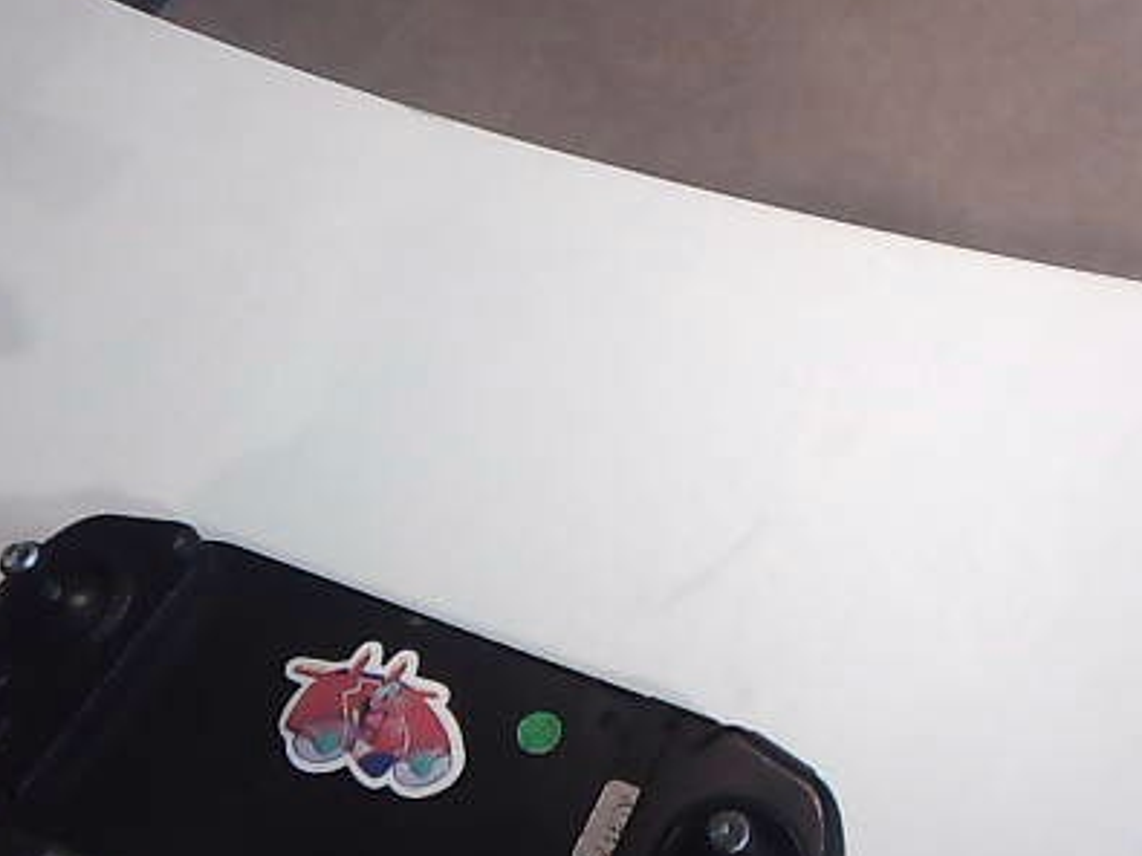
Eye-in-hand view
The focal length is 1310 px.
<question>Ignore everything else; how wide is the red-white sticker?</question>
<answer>1.2 in</answer>
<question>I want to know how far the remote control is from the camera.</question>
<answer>11.3 in</answer>
